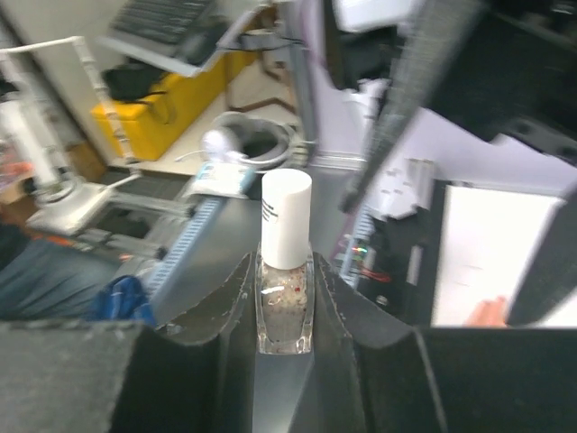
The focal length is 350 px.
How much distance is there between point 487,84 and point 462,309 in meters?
0.498

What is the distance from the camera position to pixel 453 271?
2.007 ft

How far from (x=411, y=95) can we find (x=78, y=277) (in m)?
0.921

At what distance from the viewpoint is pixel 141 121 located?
2.281m

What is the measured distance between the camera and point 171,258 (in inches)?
29.33

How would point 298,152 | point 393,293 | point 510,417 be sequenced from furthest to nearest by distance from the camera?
point 298,152
point 393,293
point 510,417

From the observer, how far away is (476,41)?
0.139m

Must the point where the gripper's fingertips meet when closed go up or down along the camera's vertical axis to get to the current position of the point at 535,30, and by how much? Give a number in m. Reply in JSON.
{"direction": "up", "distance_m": 0.089}

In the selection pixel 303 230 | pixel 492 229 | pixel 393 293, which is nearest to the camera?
pixel 303 230

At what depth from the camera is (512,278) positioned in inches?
23.02

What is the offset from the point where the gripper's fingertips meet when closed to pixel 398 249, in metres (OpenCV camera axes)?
(0.167, 0.025, 0.381)

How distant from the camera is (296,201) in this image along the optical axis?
104 millimetres

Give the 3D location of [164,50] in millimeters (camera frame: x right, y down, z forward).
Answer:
(-219, -297, 610)

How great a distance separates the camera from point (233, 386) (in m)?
0.077

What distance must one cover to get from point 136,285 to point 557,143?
660 mm

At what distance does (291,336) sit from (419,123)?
0.745 metres

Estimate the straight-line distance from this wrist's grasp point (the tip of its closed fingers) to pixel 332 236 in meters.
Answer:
0.567

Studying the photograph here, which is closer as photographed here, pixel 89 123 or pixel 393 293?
pixel 393 293

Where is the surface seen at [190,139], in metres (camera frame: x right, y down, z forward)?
(-0.740, -0.610, 2.627)

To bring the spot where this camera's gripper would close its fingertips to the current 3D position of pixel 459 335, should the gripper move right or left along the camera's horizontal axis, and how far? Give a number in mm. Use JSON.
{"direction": "right", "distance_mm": 18}

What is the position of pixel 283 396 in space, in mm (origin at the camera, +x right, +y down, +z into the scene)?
(-9, 256, 511)

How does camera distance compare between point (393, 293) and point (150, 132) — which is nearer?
point (393, 293)

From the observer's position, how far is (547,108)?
145 millimetres

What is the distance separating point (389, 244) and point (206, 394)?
19.69 inches

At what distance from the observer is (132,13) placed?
0.719 m

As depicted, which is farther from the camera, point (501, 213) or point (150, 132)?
point (150, 132)

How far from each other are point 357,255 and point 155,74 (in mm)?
2312
